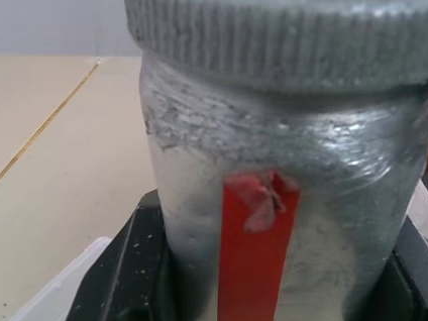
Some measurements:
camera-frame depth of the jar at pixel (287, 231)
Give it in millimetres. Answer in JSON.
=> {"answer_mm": 56}
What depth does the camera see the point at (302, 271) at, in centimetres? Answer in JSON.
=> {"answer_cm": 6.0}
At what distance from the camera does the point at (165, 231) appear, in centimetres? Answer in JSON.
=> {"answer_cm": 7.3}
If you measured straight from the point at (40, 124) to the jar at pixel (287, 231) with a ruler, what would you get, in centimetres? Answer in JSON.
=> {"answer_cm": 45.0}
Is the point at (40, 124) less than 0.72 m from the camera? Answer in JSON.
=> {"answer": true}
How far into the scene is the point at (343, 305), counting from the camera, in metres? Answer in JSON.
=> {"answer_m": 0.068}
